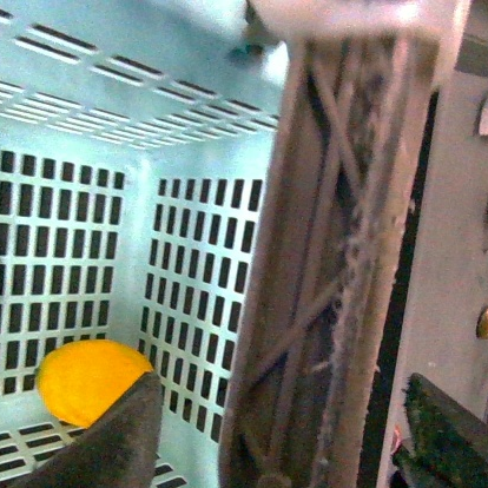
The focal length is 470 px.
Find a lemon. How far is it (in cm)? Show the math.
Pixel: (84, 376)
Opposite edges: (48, 408), (119, 344)
Size in pixels = sqrt((119 - 48)**2 + (408 - 344)**2) = 96 px
True size ~ 6.4 cm
Depth = focal length * true size / size in pixels = 470 * 6.4 / 96 = 31.3 cm
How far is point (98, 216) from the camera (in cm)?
34.7
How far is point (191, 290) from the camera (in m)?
0.342
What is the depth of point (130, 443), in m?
0.085
